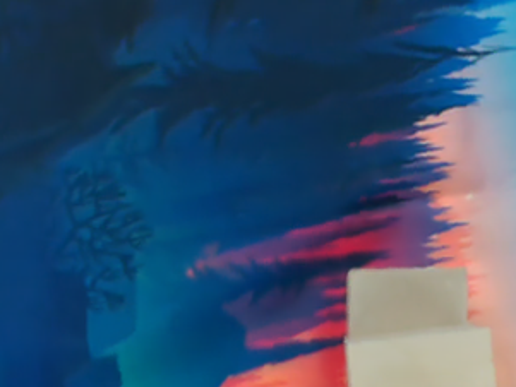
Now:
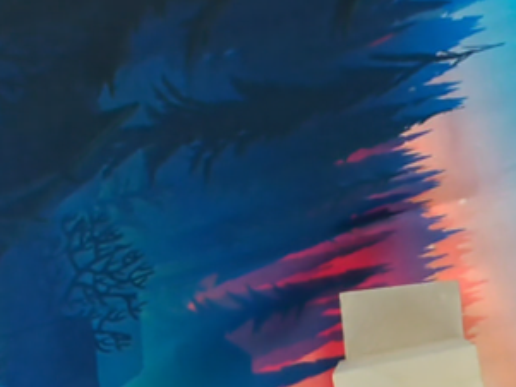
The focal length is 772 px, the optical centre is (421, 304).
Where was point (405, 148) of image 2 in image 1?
[418, 137]
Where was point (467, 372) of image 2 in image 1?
[481, 355]
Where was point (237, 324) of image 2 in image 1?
[235, 295]
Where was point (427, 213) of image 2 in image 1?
[434, 203]
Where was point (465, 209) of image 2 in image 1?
[471, 204]
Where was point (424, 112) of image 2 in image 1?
[439, 104]
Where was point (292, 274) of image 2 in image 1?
[295, 251]
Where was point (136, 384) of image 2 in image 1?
[125, 347]
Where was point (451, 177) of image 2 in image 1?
[460, 171]
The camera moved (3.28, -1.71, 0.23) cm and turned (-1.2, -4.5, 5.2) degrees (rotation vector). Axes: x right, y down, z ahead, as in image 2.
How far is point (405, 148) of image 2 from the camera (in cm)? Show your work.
Match in image 1: (418, 137)
Lens distortion: small
With the camera's turn undone = (418, 137) rotated by (1.2, 4.5, -5.2) degrees = (463, 118)
Parallax in x = 463 - 405 = 58 px
Pixels from centre = 463 - 421 = 42 px
Depth = (focal length * move right - pixels from centre * move ahead) / parallax = (772 * 3.28 - 42 * 0.23) / 58 = (2532.16 - 9.66) / 58 = 2522.5 / 58 = 43.5 cm
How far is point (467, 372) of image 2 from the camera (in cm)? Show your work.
Match in image 1: (481, 355)
Lens distortion: small
With the camera's turn undone = (481, 355) rotated by (1.2, 4.5, -5.2) degrees = (546, 331)
Parallax in x = 546 - 467 = 79 px
Pixels from centre = 546 - 421 = 125 px
Depth = (focal length * move right - pixels from centre * move ahead) / parallax = (772 * 3.28 - 125 * 0.23) / 79 = (2532.16 - 28.75) / 79 = 2503.41 / 79 = 31.7 cm
